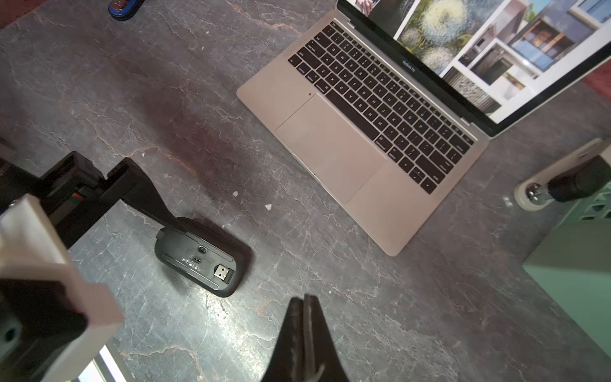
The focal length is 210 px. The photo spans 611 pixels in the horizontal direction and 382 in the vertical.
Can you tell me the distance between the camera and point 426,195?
28.2cm

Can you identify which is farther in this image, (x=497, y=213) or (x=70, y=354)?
(x=497, y=213)

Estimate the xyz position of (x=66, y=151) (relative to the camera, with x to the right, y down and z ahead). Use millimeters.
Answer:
(-338, -46, 305)

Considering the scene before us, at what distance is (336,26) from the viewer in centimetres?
34.4

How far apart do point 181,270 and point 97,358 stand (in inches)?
5.44

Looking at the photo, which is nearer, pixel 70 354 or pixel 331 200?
pixel 70 354

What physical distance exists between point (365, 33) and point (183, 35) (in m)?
0.297

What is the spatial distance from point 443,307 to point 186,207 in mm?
348

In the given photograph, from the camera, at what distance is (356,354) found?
0.818 ft

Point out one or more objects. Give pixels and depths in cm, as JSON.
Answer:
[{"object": "laptop", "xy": [333, 145], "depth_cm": 29.9}, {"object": "upturned mouse", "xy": [195, 254], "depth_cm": 24.9}]

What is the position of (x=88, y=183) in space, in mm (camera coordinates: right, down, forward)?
(-138, -2, 138)

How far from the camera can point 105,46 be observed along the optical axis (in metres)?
0.346

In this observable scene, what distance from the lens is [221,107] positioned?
12.66 inches

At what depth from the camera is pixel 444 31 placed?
27.8cm

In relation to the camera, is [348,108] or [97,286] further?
[348,108]

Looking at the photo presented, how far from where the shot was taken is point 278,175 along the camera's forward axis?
0.978 feet

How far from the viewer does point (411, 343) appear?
0.826 ft

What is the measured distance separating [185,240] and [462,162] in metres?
0.371
